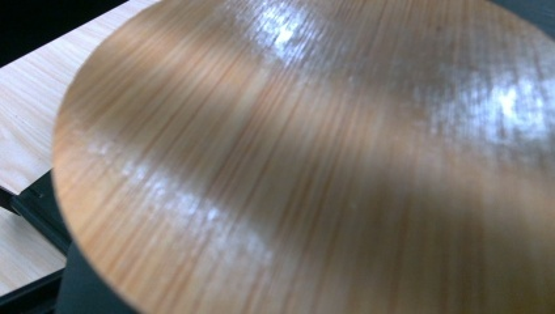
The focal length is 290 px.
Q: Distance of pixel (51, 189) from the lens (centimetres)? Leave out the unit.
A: 20.9
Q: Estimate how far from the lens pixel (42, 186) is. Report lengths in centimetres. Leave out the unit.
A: 20.9
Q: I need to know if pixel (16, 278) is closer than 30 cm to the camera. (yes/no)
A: Yes.
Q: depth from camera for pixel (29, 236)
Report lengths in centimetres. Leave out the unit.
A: 20.1
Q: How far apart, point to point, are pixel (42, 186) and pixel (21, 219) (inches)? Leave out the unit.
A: 1.1
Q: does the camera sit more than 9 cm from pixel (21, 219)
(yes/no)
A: Yes.
